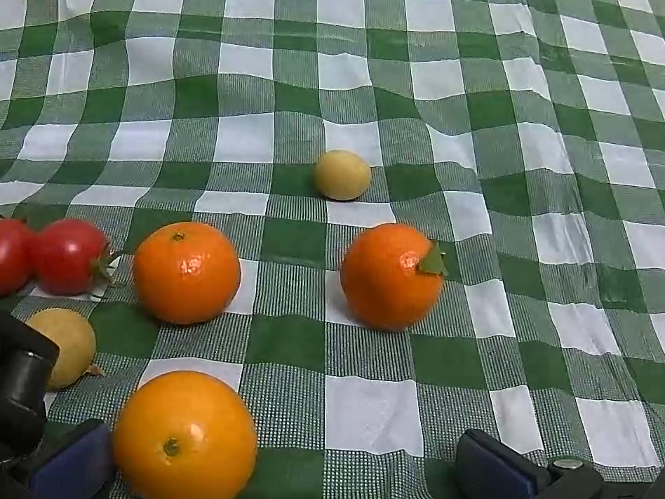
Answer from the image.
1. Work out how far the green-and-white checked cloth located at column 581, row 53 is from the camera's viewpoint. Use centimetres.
28.8 cm
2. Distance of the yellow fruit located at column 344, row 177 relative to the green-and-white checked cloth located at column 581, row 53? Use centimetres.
20.8 cm
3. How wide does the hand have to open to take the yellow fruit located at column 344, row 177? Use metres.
0.028 m
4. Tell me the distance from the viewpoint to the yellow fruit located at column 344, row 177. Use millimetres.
252 mm
